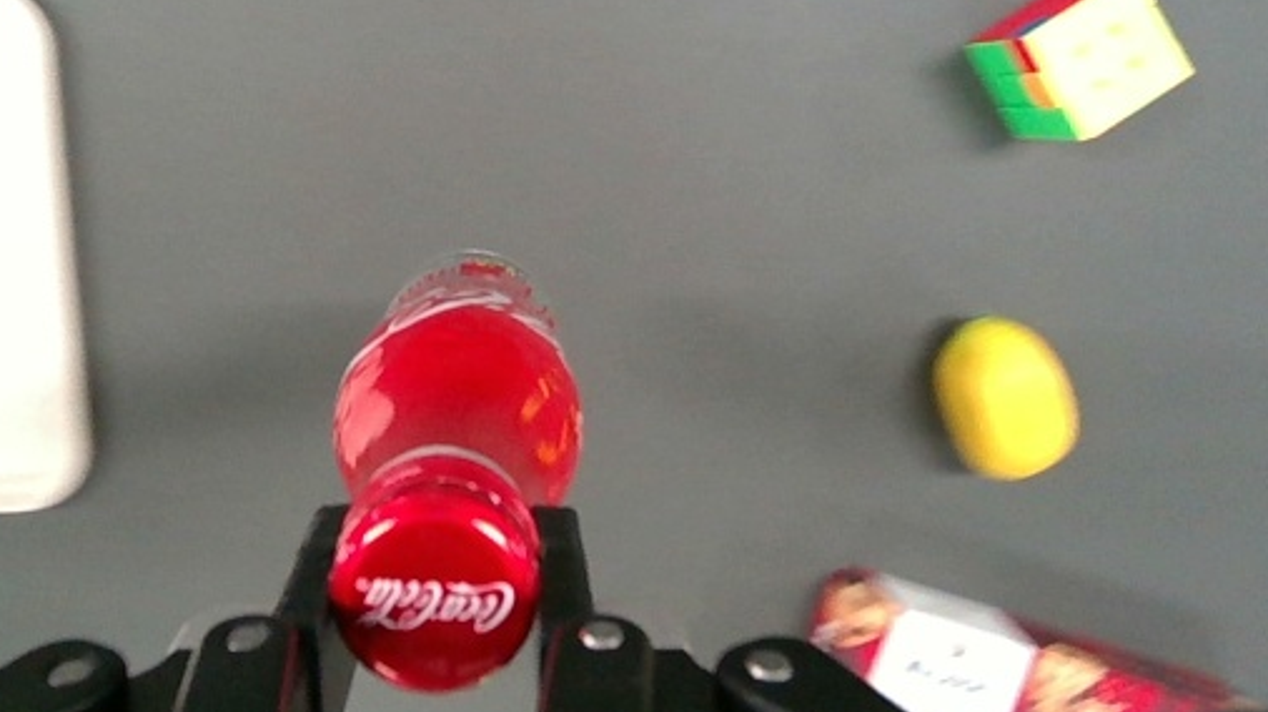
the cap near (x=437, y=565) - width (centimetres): 2.7
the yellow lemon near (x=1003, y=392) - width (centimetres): 6.3
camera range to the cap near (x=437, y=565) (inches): 4.9
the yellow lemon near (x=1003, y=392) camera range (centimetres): 45.2
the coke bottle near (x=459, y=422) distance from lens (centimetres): 16.4
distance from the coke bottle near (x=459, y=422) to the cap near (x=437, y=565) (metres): 0.042
